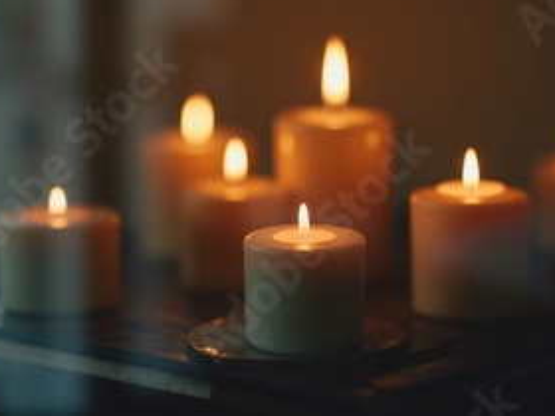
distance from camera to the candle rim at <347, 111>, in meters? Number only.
1.23

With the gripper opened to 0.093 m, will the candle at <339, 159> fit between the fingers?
yes

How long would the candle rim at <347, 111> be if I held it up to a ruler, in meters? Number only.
0.06

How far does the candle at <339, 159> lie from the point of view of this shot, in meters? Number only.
1.19

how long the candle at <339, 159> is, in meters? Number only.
0.13

